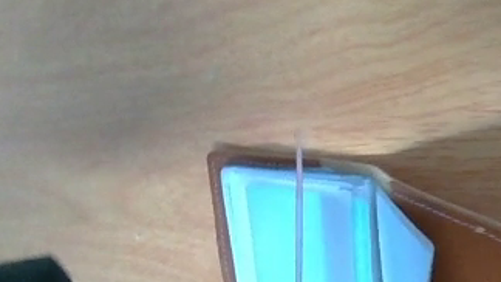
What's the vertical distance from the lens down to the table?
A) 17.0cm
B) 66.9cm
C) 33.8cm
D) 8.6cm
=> A) 17.0cm
